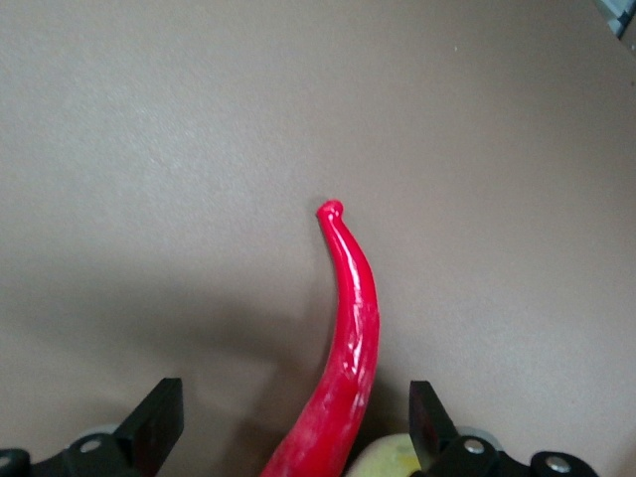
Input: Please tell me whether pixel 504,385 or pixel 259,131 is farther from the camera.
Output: pixel 504,385
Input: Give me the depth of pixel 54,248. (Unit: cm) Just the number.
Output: 16
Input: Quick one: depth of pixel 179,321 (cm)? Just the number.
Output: 17
